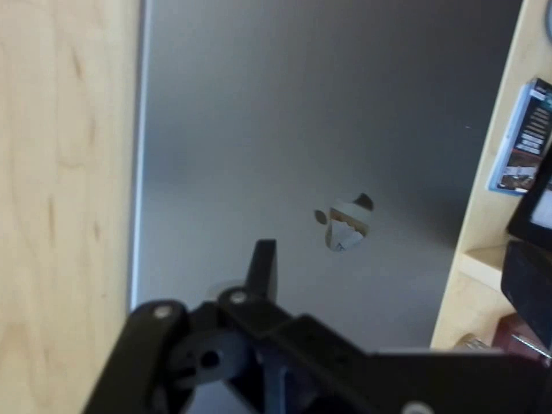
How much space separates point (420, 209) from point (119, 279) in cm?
19.9

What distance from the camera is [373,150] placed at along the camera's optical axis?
0.844 feet

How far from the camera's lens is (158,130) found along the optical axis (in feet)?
0.637

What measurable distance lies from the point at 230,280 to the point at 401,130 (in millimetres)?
140

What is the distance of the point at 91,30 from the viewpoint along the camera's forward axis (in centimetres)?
17.2

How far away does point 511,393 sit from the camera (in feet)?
0.268

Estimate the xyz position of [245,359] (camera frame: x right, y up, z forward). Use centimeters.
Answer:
(-0.8, -4.2, 11.7)

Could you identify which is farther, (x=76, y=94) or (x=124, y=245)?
(x=124, y=245)

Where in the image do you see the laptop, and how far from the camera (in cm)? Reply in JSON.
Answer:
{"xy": [301, 149], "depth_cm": 23.3}

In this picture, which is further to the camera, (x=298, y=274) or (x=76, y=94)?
(x=298, y=274)

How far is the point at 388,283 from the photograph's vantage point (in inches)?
11.98

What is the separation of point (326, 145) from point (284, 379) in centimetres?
16.4

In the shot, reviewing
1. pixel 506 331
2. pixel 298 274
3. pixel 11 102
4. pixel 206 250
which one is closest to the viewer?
pixel 11 102

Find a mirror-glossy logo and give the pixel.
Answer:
(347, 228)

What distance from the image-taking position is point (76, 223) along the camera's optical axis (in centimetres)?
19.3

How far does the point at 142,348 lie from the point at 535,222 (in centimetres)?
34.5

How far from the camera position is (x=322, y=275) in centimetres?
27.1

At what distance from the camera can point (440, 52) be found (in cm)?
25.8

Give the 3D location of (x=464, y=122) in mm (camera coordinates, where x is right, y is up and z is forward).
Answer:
(133, 59, 288)
